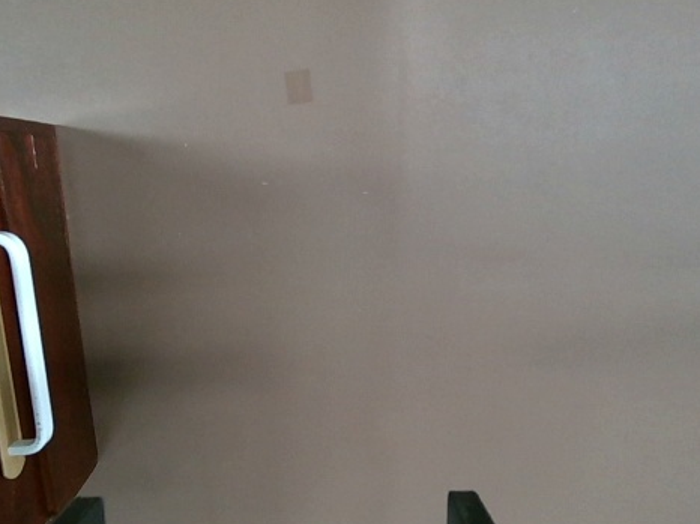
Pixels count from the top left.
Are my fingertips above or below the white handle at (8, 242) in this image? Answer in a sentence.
In the image, the fingertips are below the white handle at (8, 242).
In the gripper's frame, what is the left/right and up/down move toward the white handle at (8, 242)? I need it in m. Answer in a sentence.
To face the white handle at (8, 242) head-on, the hand should translate 0.201m to the left and 0.044m up.
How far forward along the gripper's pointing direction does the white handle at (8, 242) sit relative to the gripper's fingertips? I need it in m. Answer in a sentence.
For the fingertips to be even with the white handle at (8, 242), the arm must advance 0.254m.
